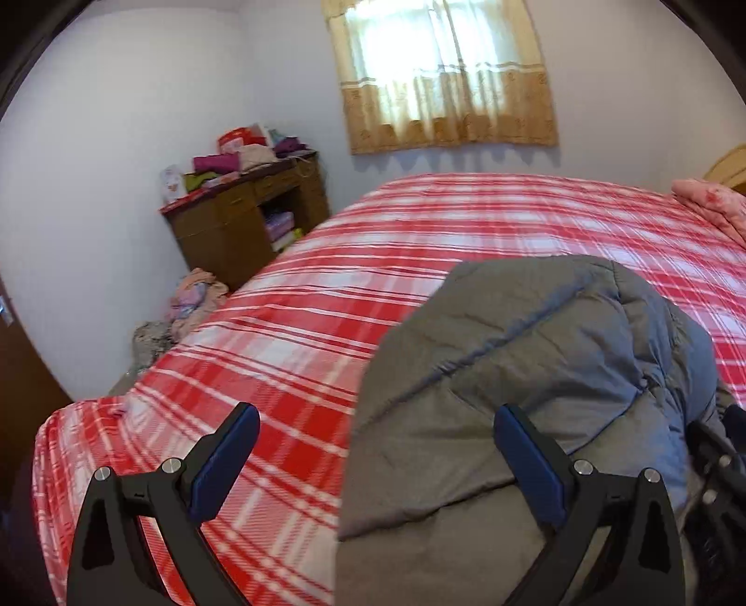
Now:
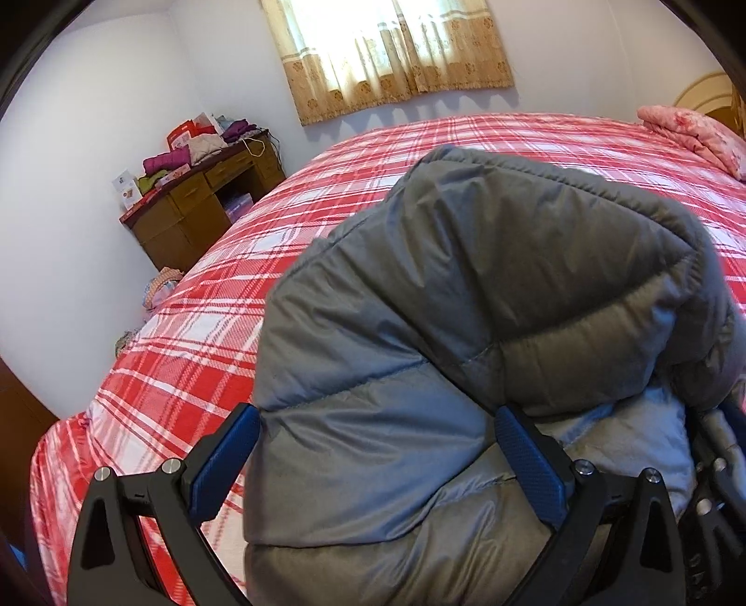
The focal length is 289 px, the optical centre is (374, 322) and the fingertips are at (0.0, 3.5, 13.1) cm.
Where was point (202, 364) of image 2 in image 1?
[280, 389]
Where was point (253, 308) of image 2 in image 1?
[334, 345]
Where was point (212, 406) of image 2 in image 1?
[295, 431]
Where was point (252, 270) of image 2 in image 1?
[324, 305]
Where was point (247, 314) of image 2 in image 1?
[327, 350]
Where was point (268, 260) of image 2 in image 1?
[342, 299]
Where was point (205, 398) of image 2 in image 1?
[288, 423]
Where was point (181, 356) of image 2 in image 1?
[254, 377]
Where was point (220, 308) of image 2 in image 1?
[294, 337]
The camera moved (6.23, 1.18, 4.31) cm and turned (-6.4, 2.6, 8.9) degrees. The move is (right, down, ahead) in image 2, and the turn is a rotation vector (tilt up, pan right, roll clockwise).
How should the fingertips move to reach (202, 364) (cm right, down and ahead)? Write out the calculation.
Match in image 1: (280, 389)
Lens distortion: too large to triangulate
Depth ≈ 22.9 cm
Right of the camera ≈ -15.8 cm
Down from the camera ≈ 3.9 cm
From the fingertips = (right, down, depth) - fingertips = (-15.8, 3.9, 22.9) - (0.0, 3.5, 13.1) = (-15.8, 0.4, 9.8) cm
Between the fingers? no
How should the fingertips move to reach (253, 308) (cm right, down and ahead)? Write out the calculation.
Match in image 1: (334, 345)
Lens distortion: too large to triangulate
Depth ≈ 26.8 cm
Right of the camera ≈ -11.9 cm
Down from the camera ≈ -1.4 cm
From the fingertips = (right, down, depth) - fingertips = (-11.9, -1.4, 26.8) - (0.0, 3.5, 13.1) = (-11.9, -4.9, 13.7) cm
Between the fingers? no
